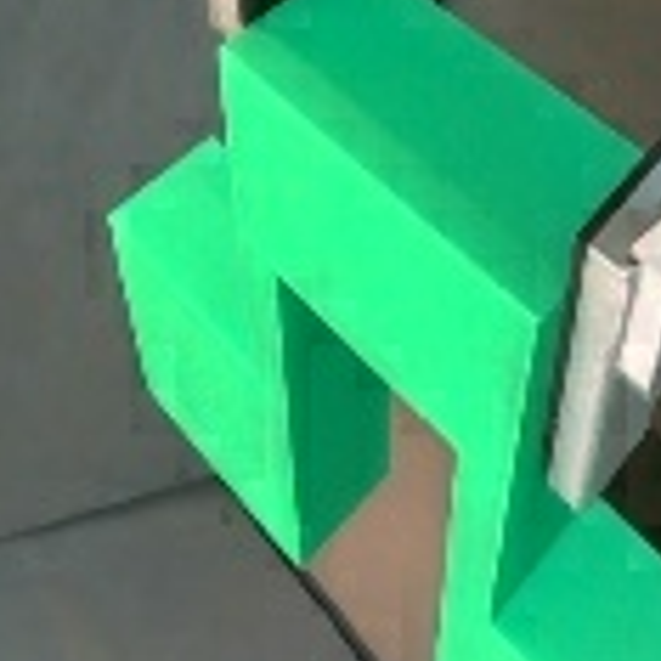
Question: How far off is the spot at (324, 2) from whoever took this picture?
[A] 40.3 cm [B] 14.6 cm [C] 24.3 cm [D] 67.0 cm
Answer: B

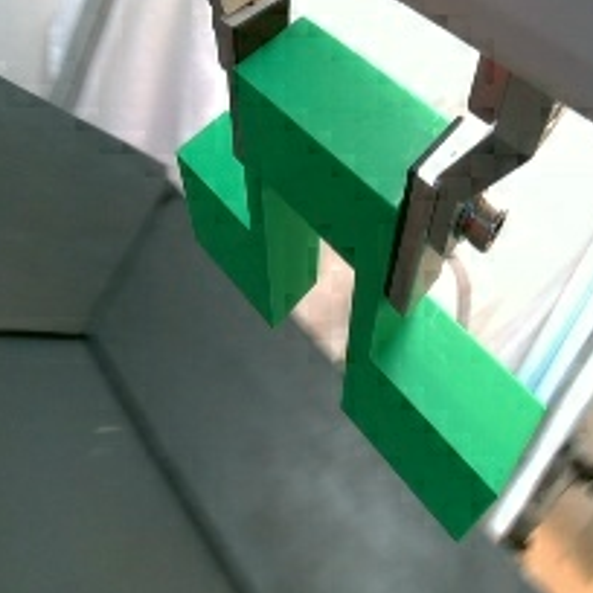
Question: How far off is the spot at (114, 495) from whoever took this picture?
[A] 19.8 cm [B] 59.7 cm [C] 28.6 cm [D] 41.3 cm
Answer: D

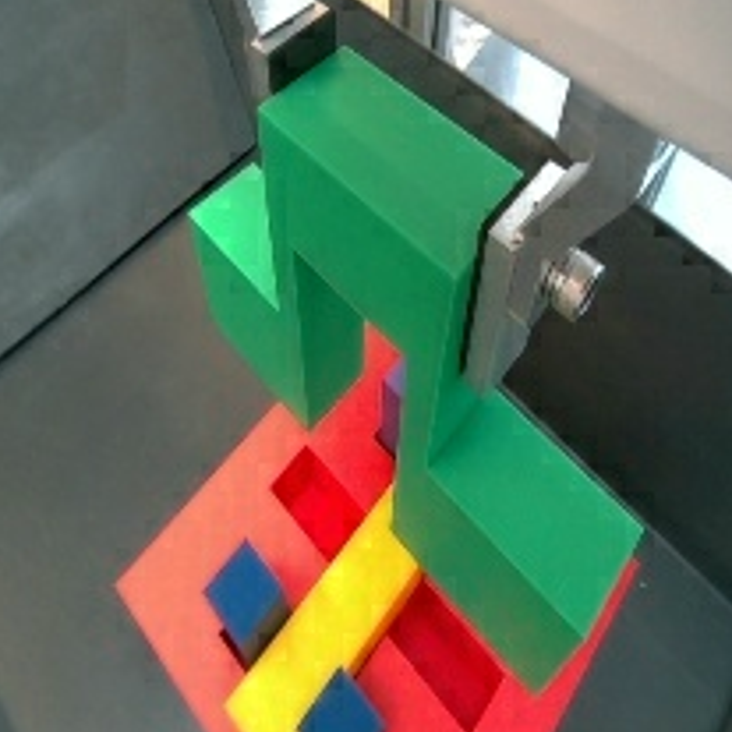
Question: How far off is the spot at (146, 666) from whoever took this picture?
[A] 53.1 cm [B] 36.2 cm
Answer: B

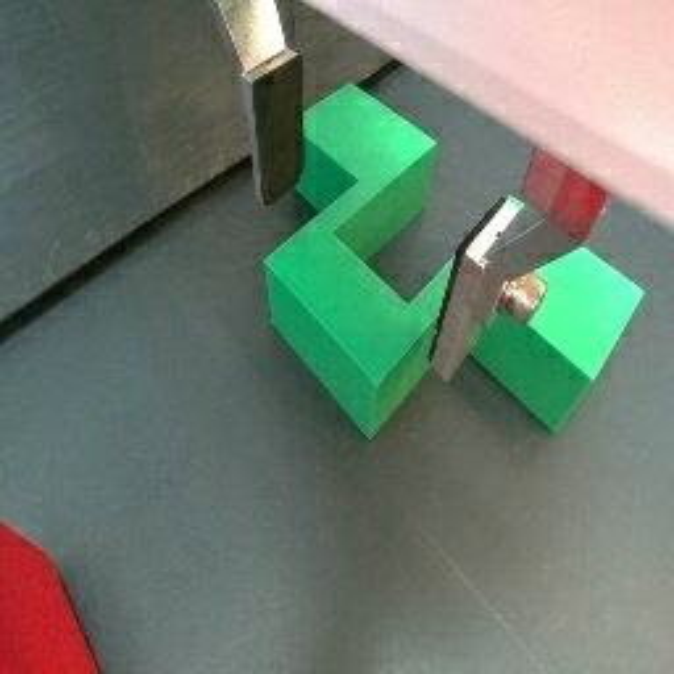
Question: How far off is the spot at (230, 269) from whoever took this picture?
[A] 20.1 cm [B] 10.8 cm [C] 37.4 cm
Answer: A

